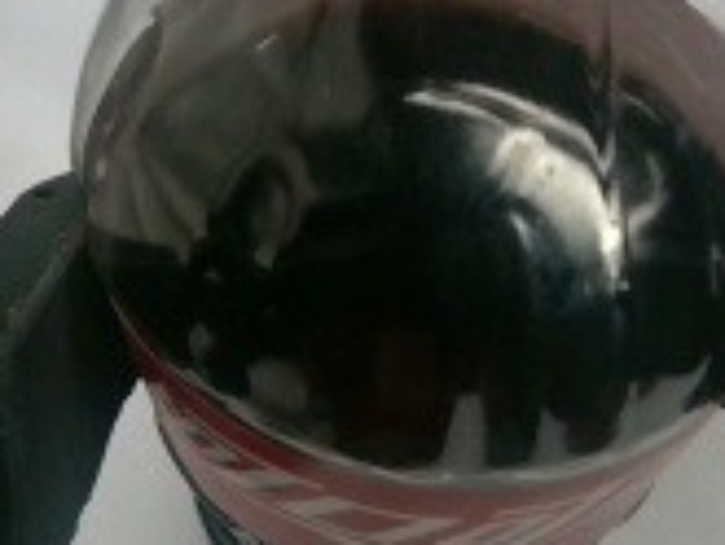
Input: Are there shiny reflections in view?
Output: Yes, bright ones
Input: what is distance of the surface at 599,402 to the camera
(in cm)
Output: 7.0 centimetres
Input: Given 10 centimetres, is the cola bottle at 437,283 nearer the camera than that? Reply YES or NO.
Output: YES
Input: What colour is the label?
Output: Red with white lettering
Input: Can you tell how far the surface at 384,512 is from the camera? (in cm)
Output: 7.6 centimetres
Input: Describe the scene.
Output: A blurry close-up shows a rounded, clear container holding dark liquid, with a red and white label around it. A dark gripper finger is at the left edge, and the background is a plain pale surface.
